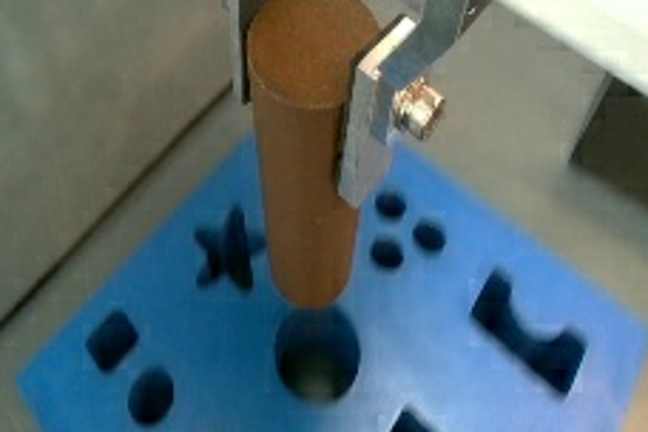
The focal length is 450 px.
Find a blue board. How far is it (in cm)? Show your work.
Position in the image: (481, 387)
Opposite edges: (35, 356), (640, 356)
Span in the image = 640 - 35 = 605 px
True span ≈ 30.7 cm
Distance from the camera = focal length × true span / span in the image = 450 × 30.7 / 605 = 22.8 cm
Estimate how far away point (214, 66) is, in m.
0.383
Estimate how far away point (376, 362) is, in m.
0.223
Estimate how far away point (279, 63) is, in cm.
13.7
